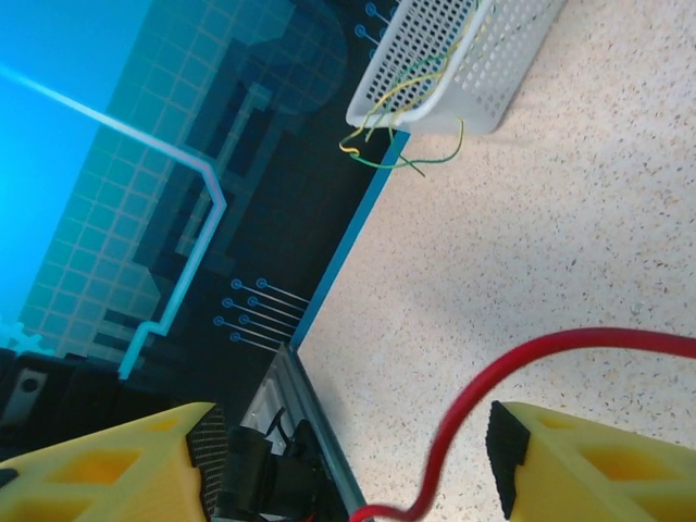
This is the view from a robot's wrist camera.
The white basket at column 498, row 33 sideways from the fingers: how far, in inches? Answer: 5.6 inches right
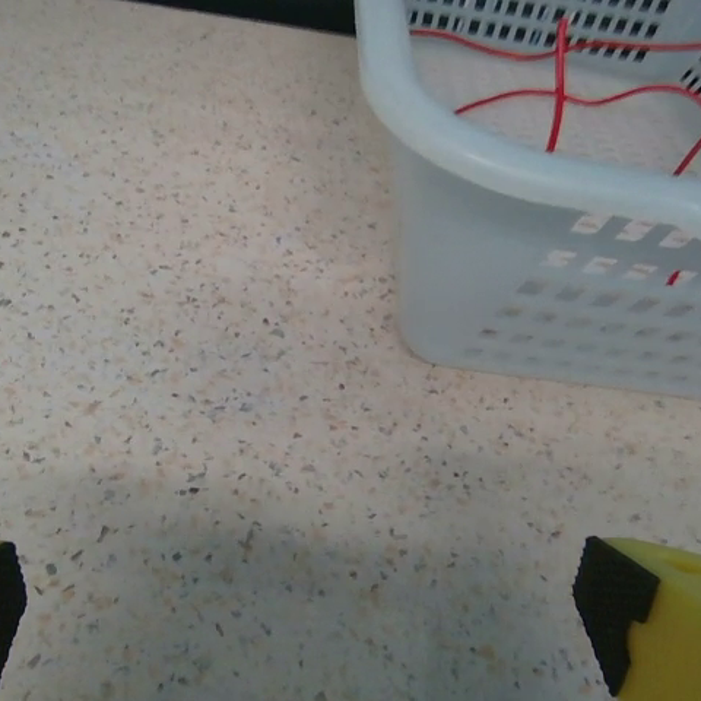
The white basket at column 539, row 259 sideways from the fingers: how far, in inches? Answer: 2.3 inches right
